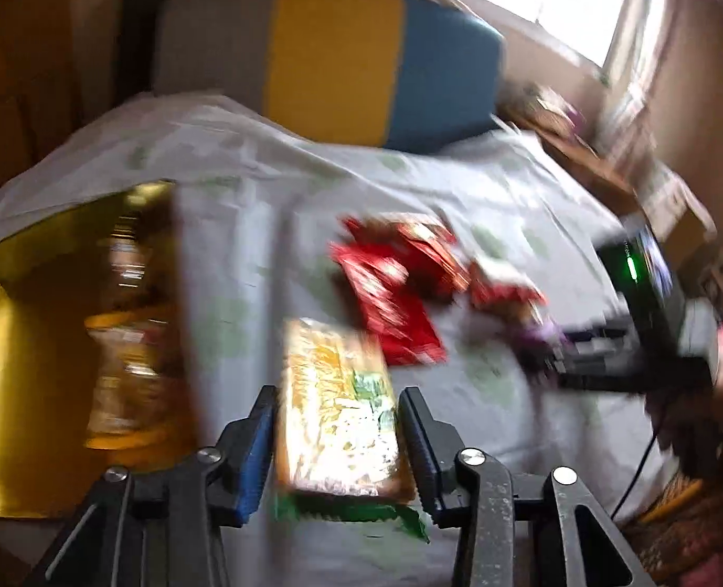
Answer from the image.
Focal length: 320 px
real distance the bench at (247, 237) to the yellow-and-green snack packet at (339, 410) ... 9 inches.
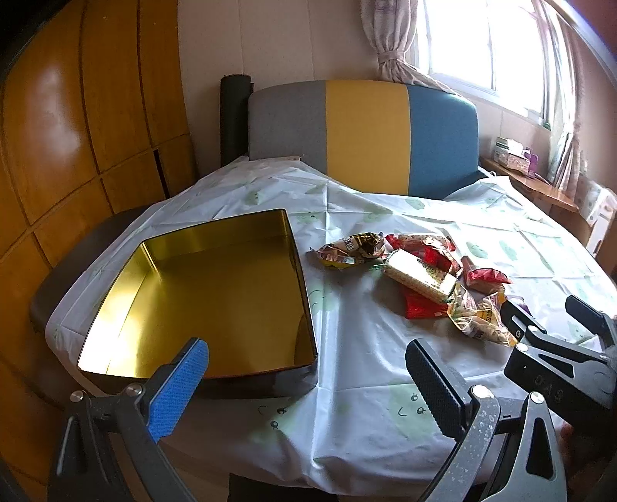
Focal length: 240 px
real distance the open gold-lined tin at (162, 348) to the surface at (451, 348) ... 13 inches.
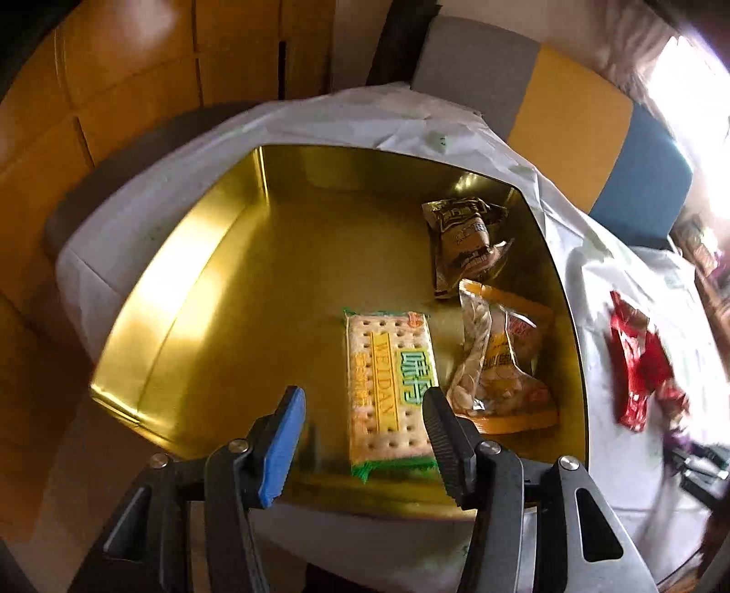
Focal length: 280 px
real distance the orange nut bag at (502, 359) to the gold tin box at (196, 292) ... 9 inches.
